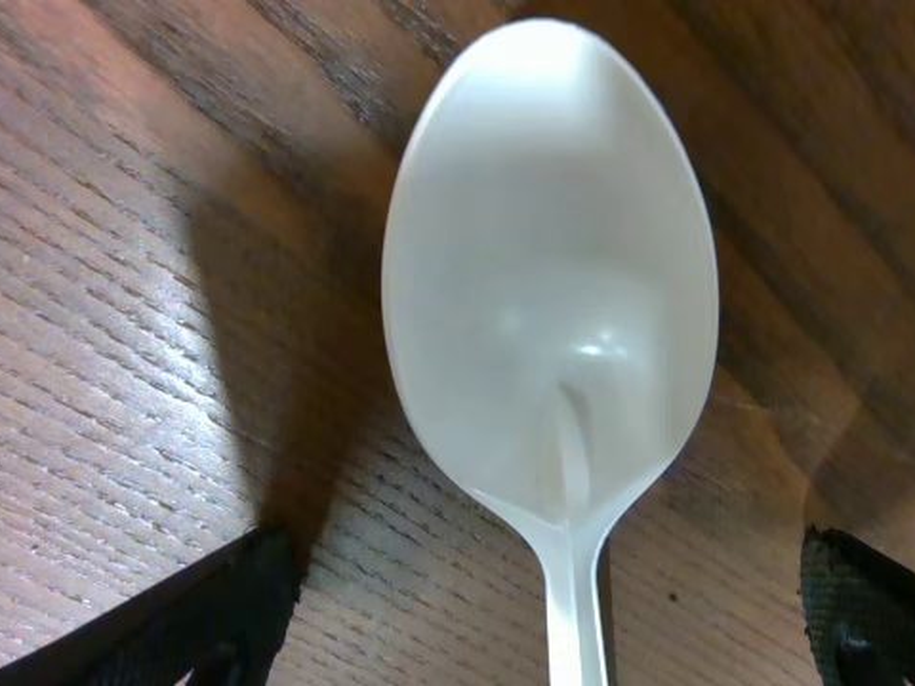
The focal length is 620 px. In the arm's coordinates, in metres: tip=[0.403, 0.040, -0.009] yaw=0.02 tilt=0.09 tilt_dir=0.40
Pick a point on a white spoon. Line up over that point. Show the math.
White spoon: pixel (549, 269)
Where the gripper would land: (533, 562)
Gap right in the picture ~ 0.002 m
Gap up in the picture ~ 0.047 m
Picture right, in the arm's axes = (cos(yaw), sin(yaw)) = (cos(0.02), sin(0.02)) = (1.000, 0.020)
Picture up, in the arm's axes = (-sin(yaw), cos(yaw)) = (-0.020, 1.000)
Move = gap right * picture right + gap up * picture up = 0.002 * (1.000, 0.020) + 0.047 * (-0.020, 1.000) = (0.001, 0.047) m
Target = tip + move = (0.403, 0.040) + (0.001, 0.047) = (0.404, 0.087) m
Distance to move = sqrt(0.001**2 + 0.047**2) = 0.047 m
Lined up already (within 0.02 m)? 0.047 >= 0.02, so no
